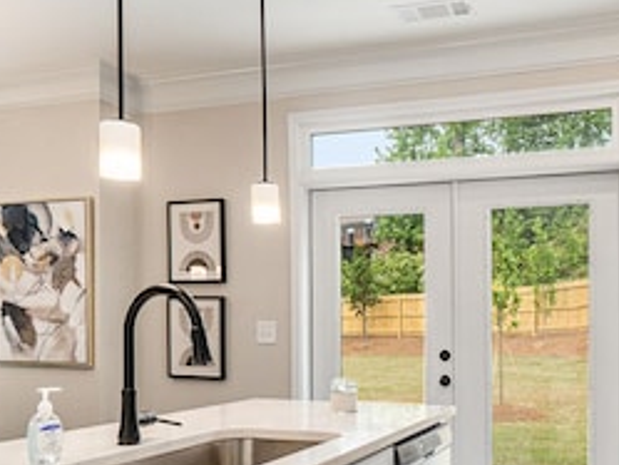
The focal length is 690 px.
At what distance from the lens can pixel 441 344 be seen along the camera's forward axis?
3731 mm

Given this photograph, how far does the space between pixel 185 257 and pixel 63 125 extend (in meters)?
1.07

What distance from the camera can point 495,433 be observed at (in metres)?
3.53

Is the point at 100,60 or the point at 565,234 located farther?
the point at 100,60

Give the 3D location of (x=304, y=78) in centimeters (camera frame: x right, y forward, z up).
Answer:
(2, 425, 86)

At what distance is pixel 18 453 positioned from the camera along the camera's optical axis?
5.82 ft

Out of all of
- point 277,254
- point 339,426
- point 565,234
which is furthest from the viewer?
point 277,254

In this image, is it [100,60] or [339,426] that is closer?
[339,426]

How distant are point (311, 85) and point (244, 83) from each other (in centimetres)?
46

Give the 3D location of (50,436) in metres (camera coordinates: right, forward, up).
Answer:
(-0.56, 1.61, -0.46)

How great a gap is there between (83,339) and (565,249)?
2.91 meters

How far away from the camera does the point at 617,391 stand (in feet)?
10.6

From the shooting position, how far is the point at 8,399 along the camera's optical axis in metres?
4.68

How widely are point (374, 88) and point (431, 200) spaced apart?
726mm

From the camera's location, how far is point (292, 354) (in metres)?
4.08

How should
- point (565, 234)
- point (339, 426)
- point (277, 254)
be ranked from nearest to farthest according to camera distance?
point (339, 426) < point (565, 234) < point (277, 254)

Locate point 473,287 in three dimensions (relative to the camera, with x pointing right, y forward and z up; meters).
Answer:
(0.91, 3.68, -0.30)

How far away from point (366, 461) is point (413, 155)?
2398 mm

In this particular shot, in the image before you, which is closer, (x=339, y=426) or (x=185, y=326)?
(x=339, y=426)

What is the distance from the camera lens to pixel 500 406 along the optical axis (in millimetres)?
3532

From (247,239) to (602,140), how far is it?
213 centimetres

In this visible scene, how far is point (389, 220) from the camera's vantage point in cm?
400

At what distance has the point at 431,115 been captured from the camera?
389cm
